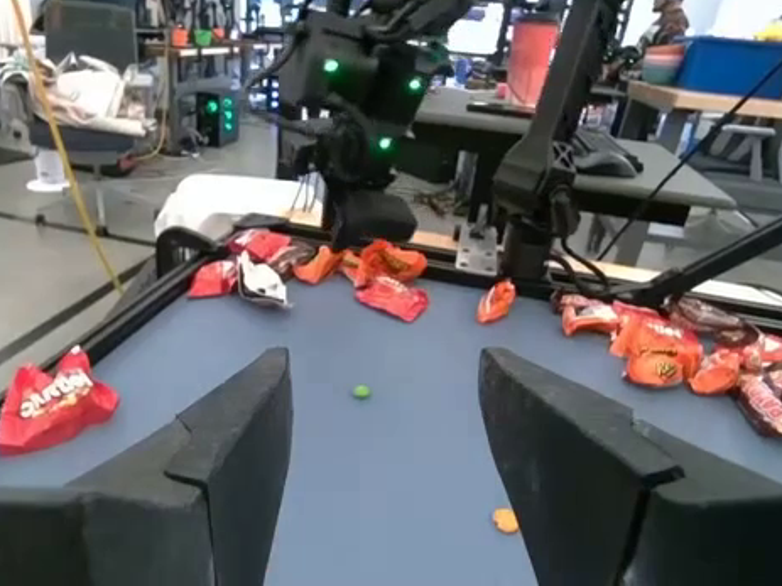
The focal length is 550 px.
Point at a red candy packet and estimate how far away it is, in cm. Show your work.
Position in the image: (53, 406)
Edge pixels: (37, 368), (64, 441)
Apparent size = √((64 - 37)² + (441 - 368)²) = 78 px
Real size ≈ 5.5 cm
Depth = focal length × real size / apparent size = 550 × 5.5 / 78 = 38.8 cm
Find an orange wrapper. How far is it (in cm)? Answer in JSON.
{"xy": [495, 304], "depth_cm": 59.6}
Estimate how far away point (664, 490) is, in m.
0.06
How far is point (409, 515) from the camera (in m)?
0.34
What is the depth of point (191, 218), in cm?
171.2
